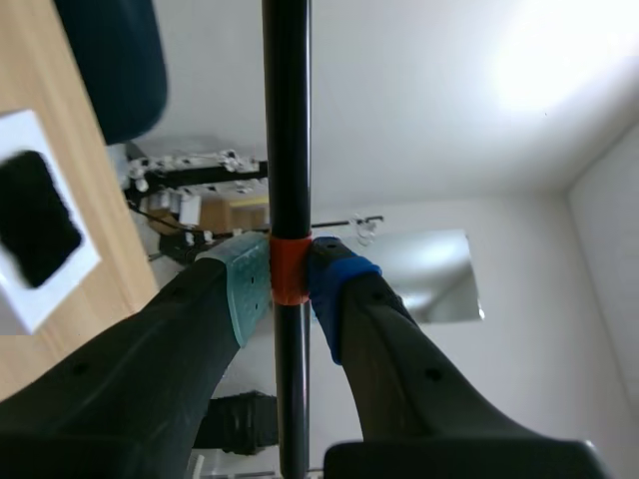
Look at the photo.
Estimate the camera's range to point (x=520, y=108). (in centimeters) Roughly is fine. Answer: around 180 centimeters
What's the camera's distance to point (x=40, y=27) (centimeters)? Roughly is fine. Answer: around 45 centimeters
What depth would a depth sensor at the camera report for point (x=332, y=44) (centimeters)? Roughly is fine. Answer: around 141 centimeters
